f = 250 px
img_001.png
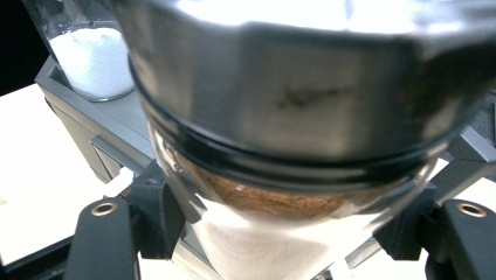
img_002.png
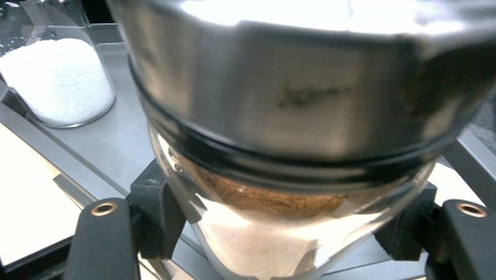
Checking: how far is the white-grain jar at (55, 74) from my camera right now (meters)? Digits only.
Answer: 0.17
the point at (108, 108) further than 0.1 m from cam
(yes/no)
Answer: Yes.
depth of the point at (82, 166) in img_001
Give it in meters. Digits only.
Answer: 0.30
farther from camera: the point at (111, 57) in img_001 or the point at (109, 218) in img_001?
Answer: point at (111, 57) in img_001
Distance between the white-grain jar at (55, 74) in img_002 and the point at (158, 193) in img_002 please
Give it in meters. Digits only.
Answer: 0.15
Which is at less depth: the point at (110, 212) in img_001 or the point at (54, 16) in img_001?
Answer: point at (110, 212) in img_001
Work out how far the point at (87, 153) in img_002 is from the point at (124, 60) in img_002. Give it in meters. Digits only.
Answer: 0.12
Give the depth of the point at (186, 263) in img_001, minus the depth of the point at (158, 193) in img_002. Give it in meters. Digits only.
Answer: 0.17
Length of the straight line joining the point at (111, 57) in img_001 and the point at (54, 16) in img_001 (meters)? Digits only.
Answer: 0.04
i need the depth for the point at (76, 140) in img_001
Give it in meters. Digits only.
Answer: 0.24
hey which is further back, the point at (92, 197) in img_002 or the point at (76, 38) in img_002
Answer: point at (76, 38) in img_002
